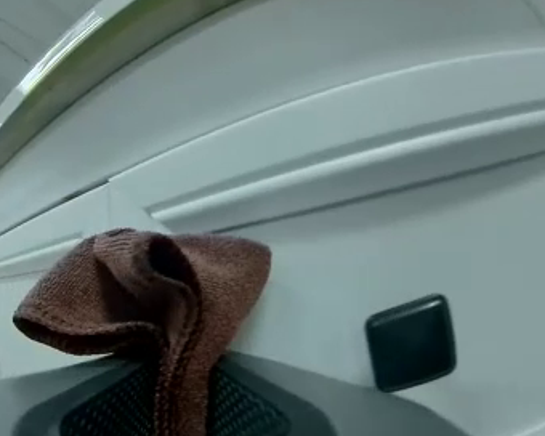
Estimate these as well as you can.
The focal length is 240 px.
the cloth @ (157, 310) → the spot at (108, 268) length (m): 0.03
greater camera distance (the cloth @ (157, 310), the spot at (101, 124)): spot at (101, 124)
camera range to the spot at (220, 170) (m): 0.12
